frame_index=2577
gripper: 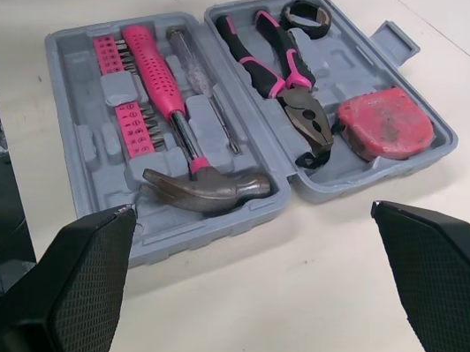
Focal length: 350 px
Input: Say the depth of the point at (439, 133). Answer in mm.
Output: 240 millimeters.
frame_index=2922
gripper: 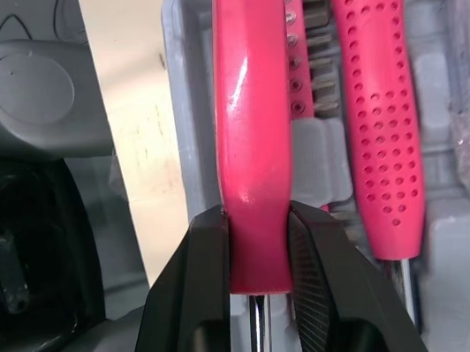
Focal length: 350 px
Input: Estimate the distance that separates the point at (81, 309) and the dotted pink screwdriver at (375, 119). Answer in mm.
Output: 253 millimeters.
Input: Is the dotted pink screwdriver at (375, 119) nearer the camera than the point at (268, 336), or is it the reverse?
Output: The point at (268, 336).
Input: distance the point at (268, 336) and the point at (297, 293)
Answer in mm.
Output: 20 millimeters.
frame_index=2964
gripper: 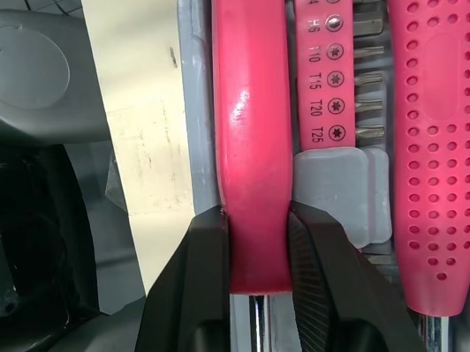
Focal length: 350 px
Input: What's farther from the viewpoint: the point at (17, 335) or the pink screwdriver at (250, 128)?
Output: The point at (17, 335).
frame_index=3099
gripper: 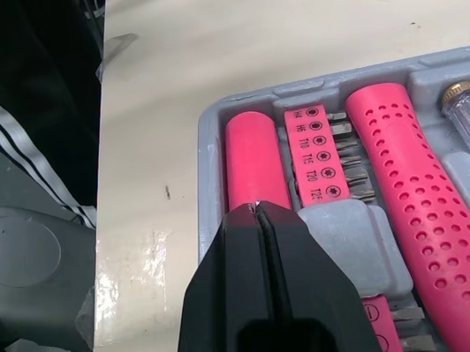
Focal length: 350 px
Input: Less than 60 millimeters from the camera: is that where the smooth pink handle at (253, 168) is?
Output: No.
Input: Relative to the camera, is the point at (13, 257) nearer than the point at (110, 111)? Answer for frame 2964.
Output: No.
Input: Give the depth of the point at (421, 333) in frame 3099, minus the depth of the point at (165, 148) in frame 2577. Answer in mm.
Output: -134 millimeters.
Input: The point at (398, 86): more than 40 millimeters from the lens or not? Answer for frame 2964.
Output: Yes.
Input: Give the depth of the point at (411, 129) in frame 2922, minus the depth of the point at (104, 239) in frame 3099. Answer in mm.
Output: -20 millimeters.
